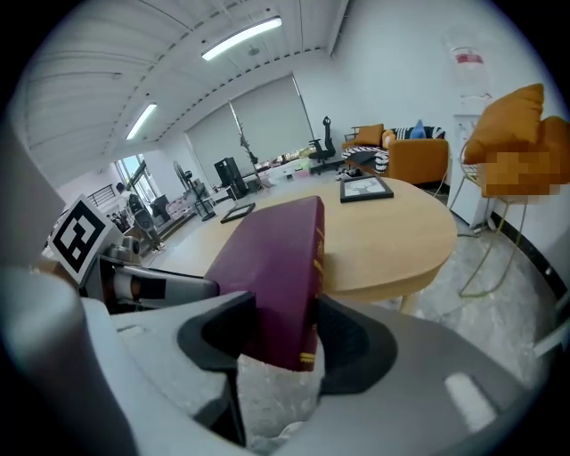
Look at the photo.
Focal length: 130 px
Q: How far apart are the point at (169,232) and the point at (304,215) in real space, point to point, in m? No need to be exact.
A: ~4.7 m
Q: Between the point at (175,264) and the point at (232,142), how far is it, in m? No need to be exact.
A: ~3.9 m
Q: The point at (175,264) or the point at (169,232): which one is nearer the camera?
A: The point at (175,264)
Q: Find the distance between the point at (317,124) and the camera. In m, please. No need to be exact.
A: ~2.7 m
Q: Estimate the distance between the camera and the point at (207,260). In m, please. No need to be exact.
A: ~0.4 m
